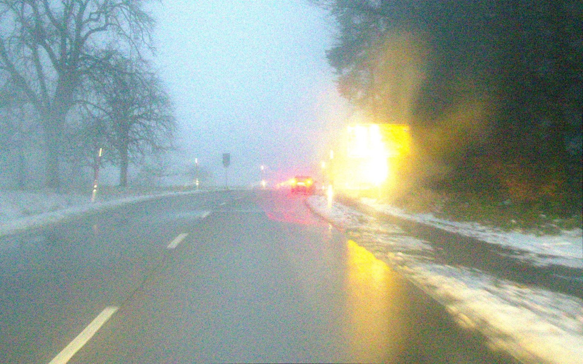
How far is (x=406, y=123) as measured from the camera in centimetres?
5454

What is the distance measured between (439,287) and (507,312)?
312 cm

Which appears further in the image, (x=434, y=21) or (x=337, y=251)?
(x=337, y=251)

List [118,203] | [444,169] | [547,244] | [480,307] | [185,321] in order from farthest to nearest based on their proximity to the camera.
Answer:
1. [444,169]
2. [118,203]
3. [547,244]
4. [480,307]
5. [185,321]

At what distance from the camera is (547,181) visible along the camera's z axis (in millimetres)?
28691

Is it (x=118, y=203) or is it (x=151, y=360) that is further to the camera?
(x=118, y=203)

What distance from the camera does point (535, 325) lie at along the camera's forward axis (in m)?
9.49

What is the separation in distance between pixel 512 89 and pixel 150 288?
18.1 m

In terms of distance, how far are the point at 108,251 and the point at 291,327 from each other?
917 centimetres

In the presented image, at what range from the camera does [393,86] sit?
179 ft

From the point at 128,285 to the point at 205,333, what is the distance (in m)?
4.05

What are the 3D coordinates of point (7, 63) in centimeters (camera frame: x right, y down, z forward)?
(-1461, -590, 5384)

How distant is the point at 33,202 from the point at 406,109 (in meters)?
23.4

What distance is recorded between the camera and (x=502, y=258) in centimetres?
1946

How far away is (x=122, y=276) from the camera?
14466mm

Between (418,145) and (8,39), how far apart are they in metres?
22.0

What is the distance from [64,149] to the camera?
179ft

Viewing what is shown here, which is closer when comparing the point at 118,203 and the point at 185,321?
the point at 185,321

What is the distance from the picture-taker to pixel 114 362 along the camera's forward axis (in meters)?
8.03

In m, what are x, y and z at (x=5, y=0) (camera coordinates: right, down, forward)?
(-13.85, -8.63, 50.81)

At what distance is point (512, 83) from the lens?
29123 millimetres

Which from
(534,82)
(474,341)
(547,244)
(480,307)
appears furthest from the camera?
(534,82)

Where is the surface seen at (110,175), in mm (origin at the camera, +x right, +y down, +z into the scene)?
(-6596, -99, 38409)
